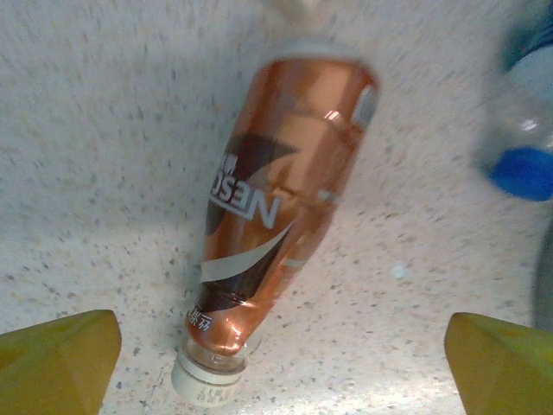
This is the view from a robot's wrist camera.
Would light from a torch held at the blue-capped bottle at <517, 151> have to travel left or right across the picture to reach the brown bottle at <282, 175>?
left
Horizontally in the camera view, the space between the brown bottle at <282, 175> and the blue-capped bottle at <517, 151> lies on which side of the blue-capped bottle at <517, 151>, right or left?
left
